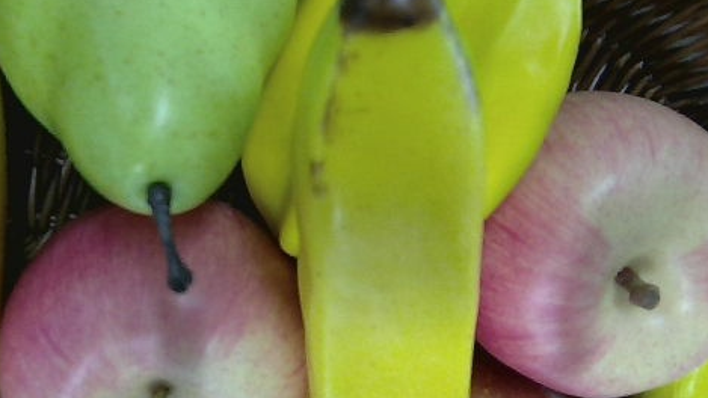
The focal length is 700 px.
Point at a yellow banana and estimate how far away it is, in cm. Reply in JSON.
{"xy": [387, 163], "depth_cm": 11.5}
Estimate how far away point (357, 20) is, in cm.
10.6
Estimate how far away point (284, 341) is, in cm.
17.1
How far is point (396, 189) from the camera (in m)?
0.118
